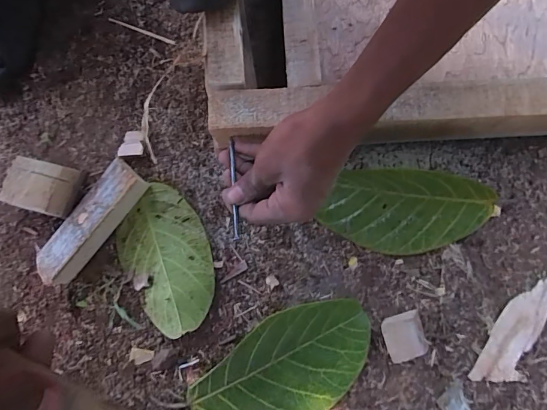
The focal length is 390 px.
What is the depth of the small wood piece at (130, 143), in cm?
44.9
